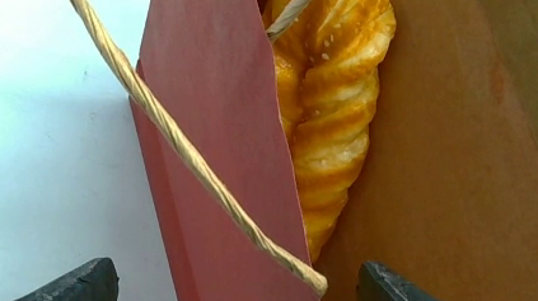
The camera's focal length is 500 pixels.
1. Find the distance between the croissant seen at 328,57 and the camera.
The camera is 29.0 cm from the croissant seen at 328,57.
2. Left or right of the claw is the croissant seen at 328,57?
Going by the photo, right.
